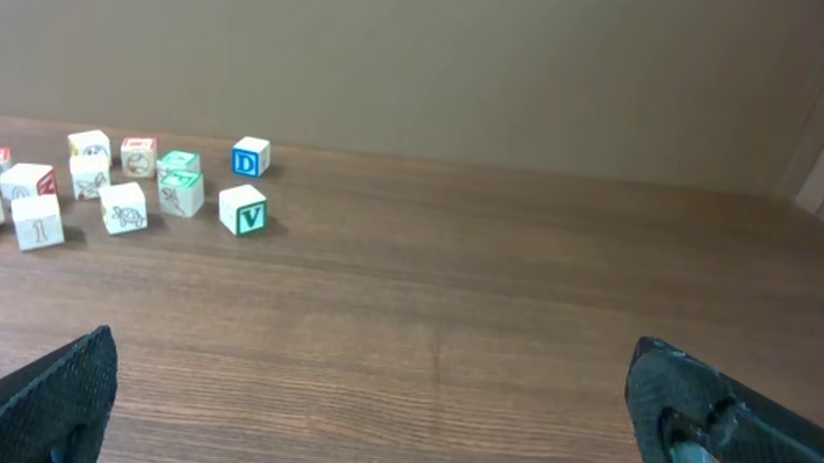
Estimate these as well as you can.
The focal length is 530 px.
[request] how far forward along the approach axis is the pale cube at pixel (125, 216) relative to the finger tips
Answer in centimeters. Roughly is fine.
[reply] Around 30 cm to go.
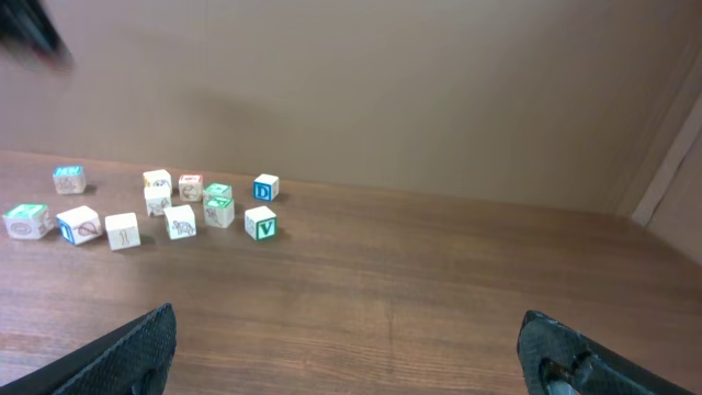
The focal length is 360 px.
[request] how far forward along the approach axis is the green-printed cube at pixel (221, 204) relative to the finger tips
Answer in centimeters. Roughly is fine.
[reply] Around 34 cm to go.
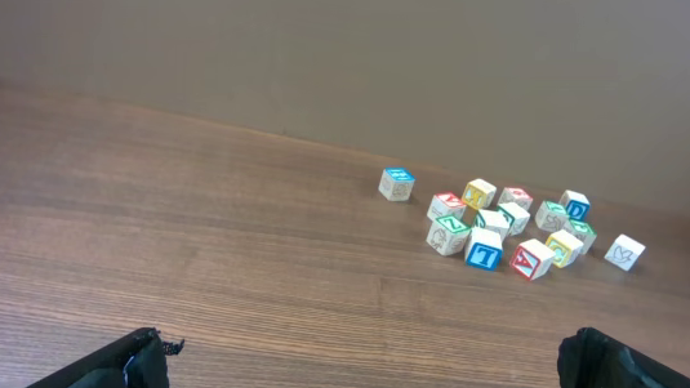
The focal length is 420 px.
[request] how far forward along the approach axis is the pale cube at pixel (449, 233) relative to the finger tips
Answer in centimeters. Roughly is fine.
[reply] Around 30 cm to go.
